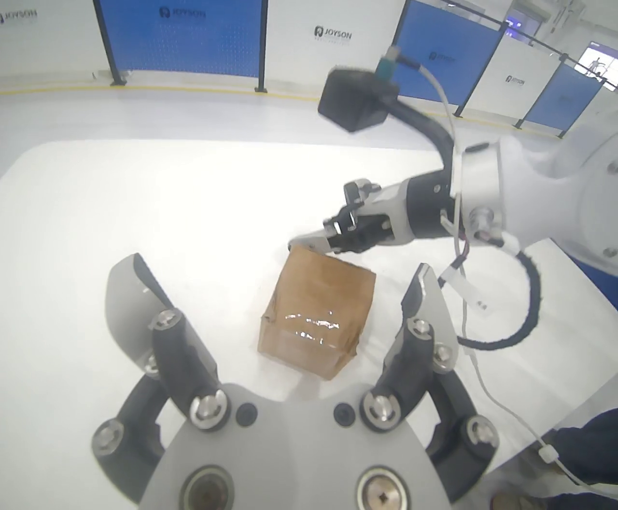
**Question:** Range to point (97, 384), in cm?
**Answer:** 19.3 cm

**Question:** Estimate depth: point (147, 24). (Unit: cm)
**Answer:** 195.0 cm

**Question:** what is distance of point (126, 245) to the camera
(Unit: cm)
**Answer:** 29.2 cm

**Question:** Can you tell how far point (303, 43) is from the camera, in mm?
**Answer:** 2308 mm

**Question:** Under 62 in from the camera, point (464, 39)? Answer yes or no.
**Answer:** no

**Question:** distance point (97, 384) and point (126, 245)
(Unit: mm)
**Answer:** 168 mm

